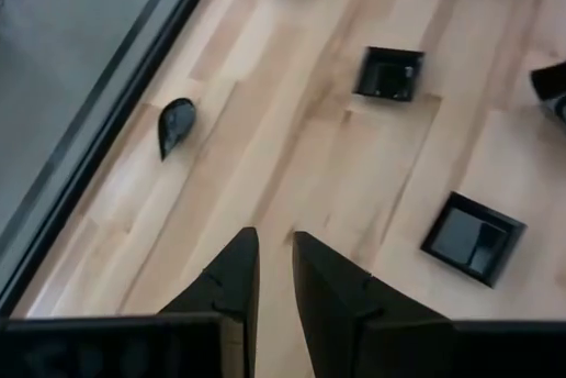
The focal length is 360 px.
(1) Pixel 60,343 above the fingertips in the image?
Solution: nope
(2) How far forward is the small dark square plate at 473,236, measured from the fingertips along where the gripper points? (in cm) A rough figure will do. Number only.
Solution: 18
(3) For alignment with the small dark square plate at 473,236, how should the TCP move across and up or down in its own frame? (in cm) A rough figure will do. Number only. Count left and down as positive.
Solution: (-19, 9)
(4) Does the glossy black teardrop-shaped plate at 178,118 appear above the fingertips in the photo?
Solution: yep
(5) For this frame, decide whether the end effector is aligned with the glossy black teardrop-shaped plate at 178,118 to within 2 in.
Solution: nope
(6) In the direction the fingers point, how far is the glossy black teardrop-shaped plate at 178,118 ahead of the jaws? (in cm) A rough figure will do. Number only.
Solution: 35
